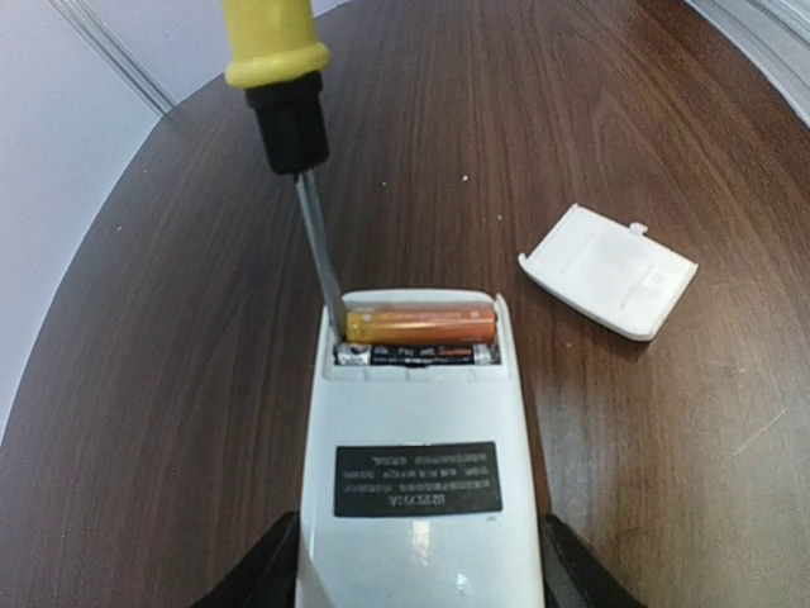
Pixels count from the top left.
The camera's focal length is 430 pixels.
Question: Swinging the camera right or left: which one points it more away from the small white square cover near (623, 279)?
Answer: left

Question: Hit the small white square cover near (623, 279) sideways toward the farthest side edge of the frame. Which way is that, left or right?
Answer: left

